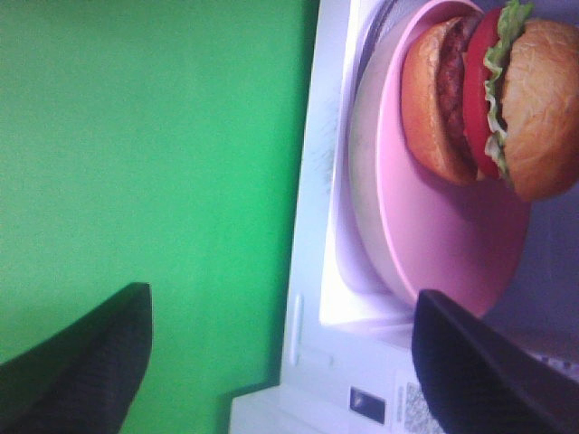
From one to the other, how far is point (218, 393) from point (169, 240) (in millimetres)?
94

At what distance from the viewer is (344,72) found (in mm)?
249

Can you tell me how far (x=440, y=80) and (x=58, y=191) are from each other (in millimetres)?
200

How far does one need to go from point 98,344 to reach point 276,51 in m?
0.232

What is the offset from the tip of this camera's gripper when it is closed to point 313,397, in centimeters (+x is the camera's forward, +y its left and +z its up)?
(9.3, -1.1, -6.1)

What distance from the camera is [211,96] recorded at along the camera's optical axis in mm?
252

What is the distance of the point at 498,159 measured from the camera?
231 mm

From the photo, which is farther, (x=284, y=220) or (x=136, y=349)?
(x=284, y=220)

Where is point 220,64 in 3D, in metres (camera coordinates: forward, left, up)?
(0.256, 0.039, 0.077)

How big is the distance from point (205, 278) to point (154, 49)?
124 mm

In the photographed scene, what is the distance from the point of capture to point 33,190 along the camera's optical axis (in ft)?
0.639

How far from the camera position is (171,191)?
23.7cm

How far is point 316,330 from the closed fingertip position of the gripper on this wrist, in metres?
0.109

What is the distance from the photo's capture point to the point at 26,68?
0.634ft

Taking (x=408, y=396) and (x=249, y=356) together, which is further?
(x=249, y=356)

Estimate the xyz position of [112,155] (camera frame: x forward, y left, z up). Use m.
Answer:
(0.216, 0.084, 0.022)

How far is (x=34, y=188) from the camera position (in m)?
0.195

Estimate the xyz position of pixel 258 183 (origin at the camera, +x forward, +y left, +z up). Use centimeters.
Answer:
(27.4, 1.9, 1.1)

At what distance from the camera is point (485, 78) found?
9.26 inches

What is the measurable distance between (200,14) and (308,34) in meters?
0.080

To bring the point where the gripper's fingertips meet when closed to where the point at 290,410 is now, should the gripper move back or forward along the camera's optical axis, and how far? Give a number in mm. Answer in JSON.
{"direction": "forward", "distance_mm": 102}

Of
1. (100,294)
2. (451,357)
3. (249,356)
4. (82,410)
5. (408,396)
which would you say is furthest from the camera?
(249,356)

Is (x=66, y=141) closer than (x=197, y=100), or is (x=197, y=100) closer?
(x=66, y=141)

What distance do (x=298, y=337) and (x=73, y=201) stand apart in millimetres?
125

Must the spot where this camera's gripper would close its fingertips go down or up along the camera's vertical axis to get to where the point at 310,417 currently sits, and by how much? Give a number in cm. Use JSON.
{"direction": "down", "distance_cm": 7.0}

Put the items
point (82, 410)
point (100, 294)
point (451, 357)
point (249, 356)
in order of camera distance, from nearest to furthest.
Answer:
point (82, 410)
point (451, 357)
point (100, 294)
point (249, 356)

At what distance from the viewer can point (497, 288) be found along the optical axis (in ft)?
0.983
